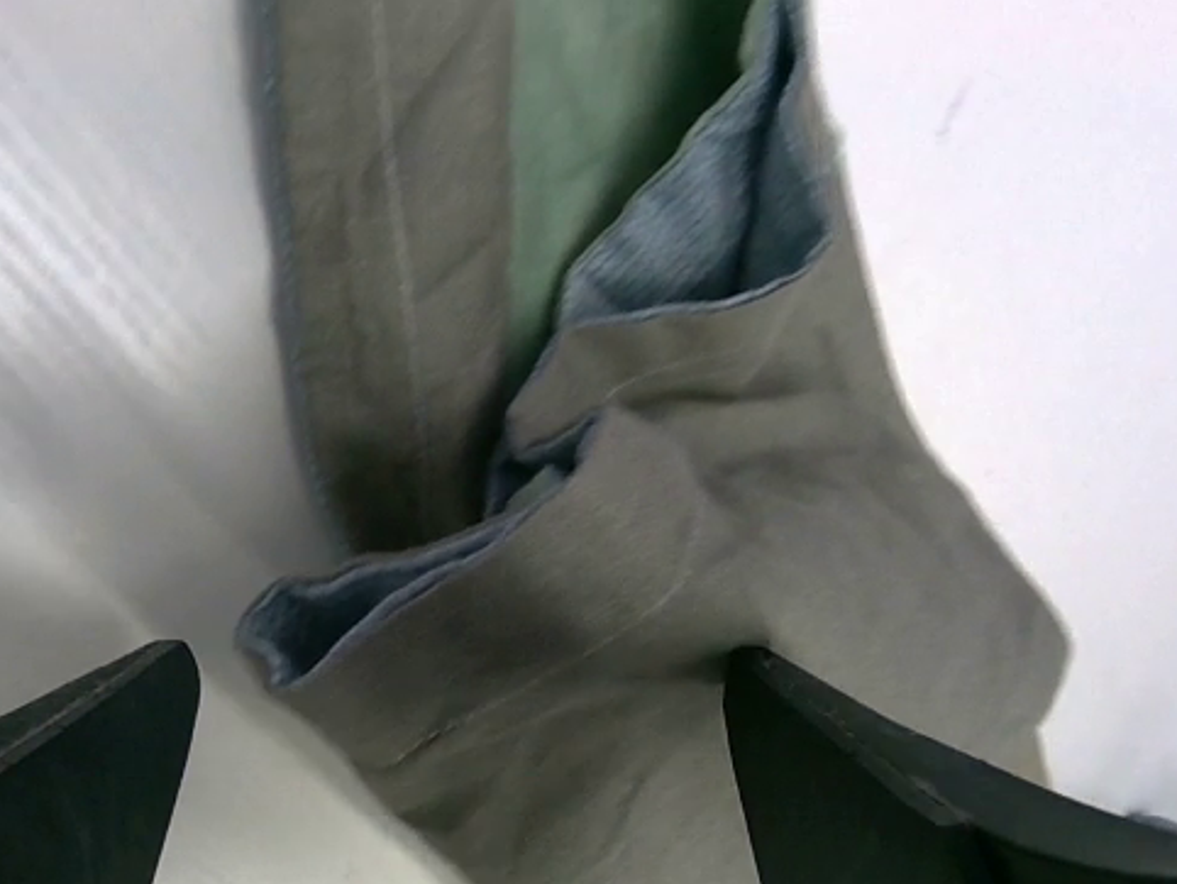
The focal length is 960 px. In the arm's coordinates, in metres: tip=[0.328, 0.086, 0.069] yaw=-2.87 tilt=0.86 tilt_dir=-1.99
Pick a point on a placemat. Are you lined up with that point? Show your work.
Placemat: pixel (702, 567)
Going straight down, the gripper lands at: (460, 666)
Error right in the picture ≈ 0.032 m
Error up in the picture ≈ 0.016 m
Picture right, in the arm's axes = (cos(yaw), sin(yaw)) = (cos(-2.87), sin(-2.87)) = (-0.963, -0.268)
Picture up, in the arm's axes = (-sin(yaw), cos(yaw)) = (0.268, -0.963)
Move = error right * picture right + error up * picture up = 0.032 * (-0.963, -0.268) + 0.016 * (0.268, -0.963) = (-0.027, -0.024) m
Target = tip + move = (0.328, 0.086) + (-0.027, -0.024) = (0.301, 0.062) m
Distance to move = sqrt((-0.027)^2 + (-0.024)^2) = 0.036 m
Lined up (within 0.02 m)? 0.036 >= 0.02, so no
